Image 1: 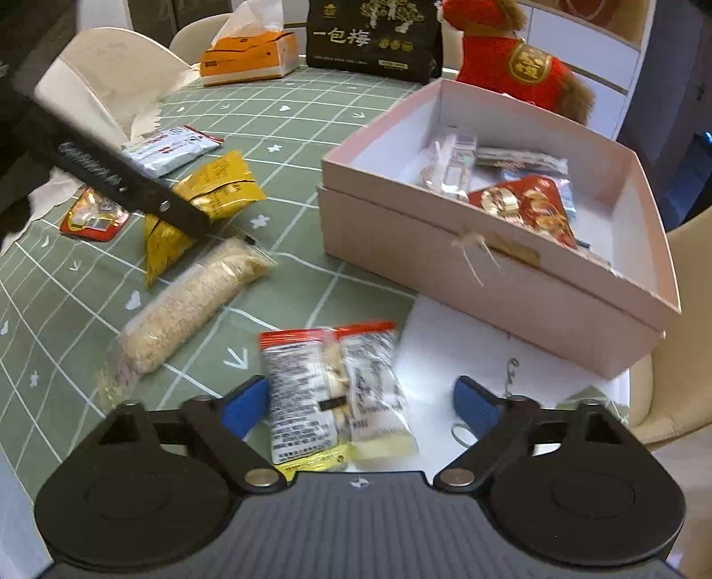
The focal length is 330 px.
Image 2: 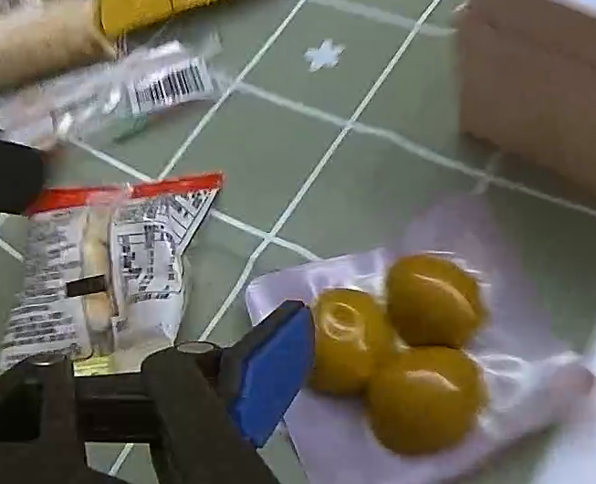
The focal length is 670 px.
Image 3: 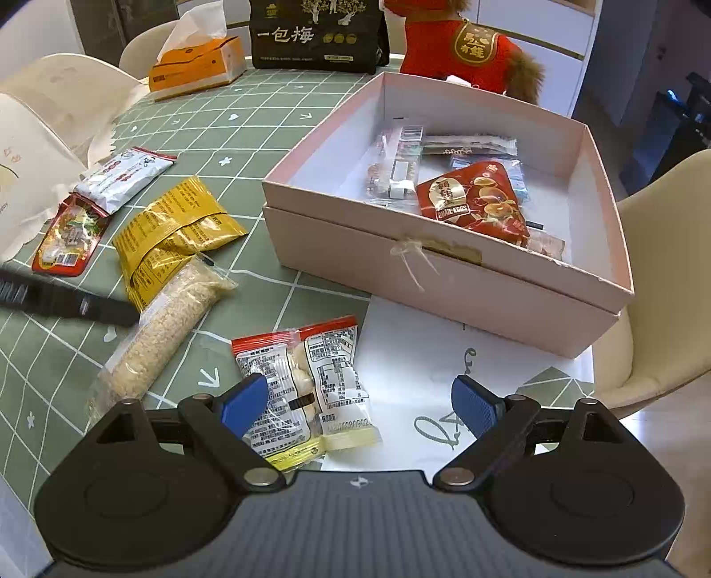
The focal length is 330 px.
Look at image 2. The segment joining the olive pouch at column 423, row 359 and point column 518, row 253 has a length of 0.049 m.
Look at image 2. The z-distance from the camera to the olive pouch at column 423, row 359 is 0.165 m.
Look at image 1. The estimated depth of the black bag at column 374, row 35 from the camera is 0.391 m.
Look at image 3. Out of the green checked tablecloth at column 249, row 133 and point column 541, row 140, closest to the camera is point column 541, row 140.
